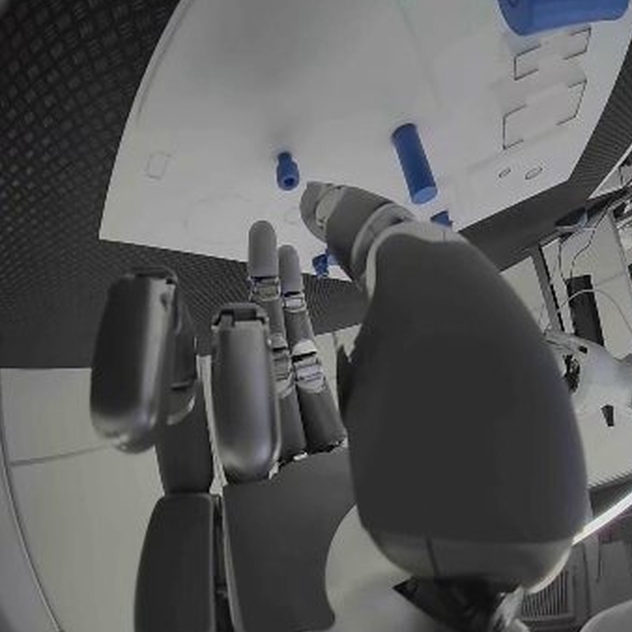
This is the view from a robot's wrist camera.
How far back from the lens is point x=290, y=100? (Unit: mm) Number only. 114
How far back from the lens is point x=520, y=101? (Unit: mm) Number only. 102
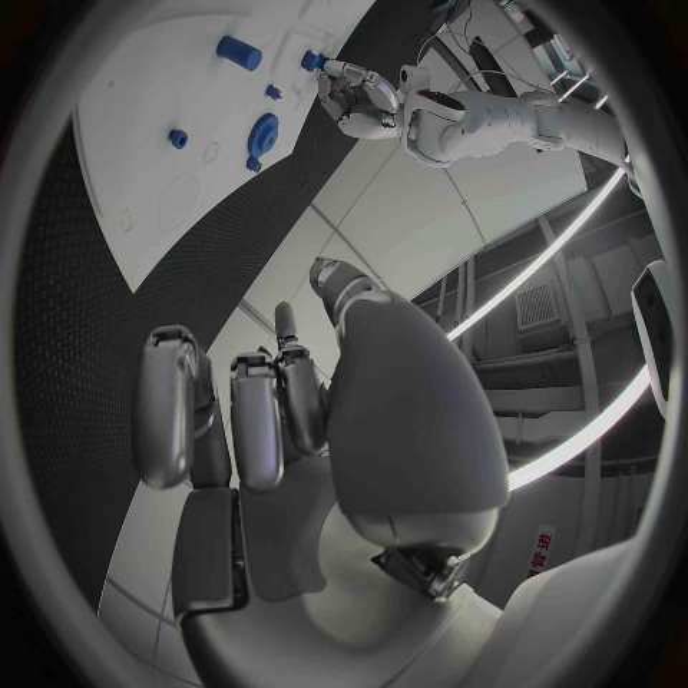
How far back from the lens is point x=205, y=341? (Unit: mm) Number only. 621
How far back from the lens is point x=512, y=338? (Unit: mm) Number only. 2385
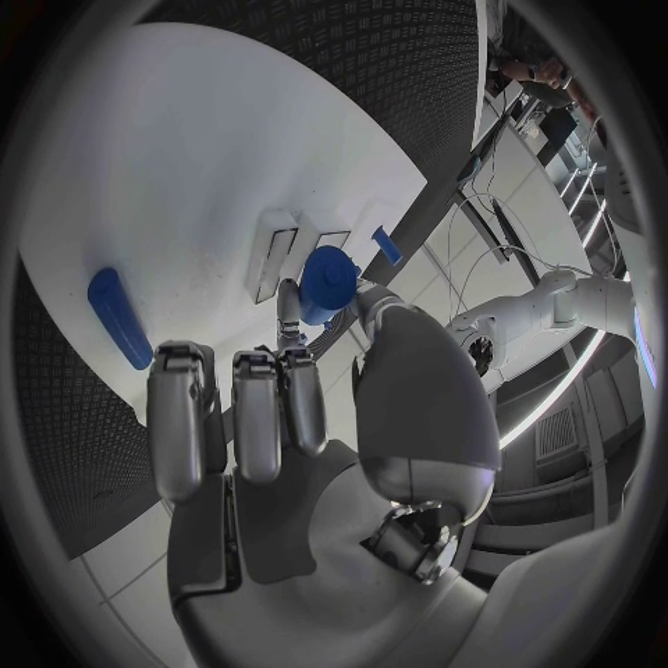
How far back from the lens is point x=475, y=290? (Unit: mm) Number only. 1218
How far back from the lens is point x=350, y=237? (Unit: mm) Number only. 190
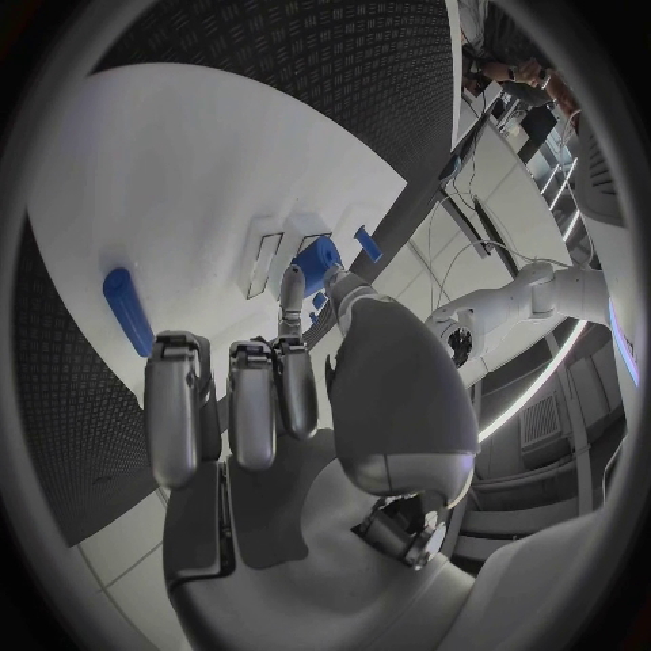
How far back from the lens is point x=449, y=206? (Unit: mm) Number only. 673
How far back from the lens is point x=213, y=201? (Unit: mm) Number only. 74
